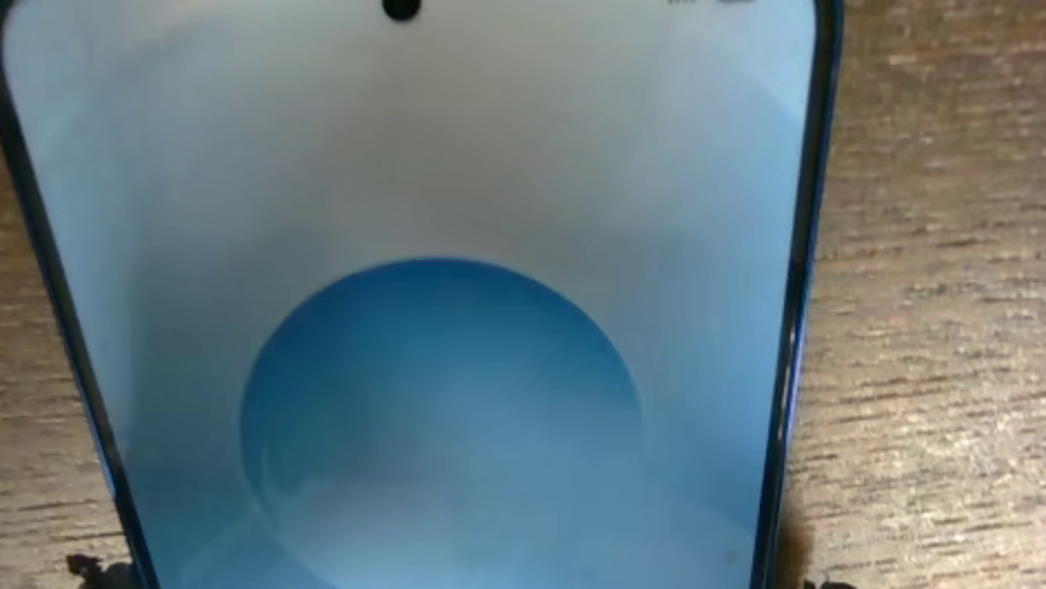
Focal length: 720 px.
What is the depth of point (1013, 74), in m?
0.076
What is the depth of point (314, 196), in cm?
6.9
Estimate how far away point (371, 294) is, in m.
0.073
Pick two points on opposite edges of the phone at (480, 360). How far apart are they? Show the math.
Physical size ≈ 7.8 cm
Edges: (74, 360), (796, 360)
Size in pixels = 796 - 74 = 722 px
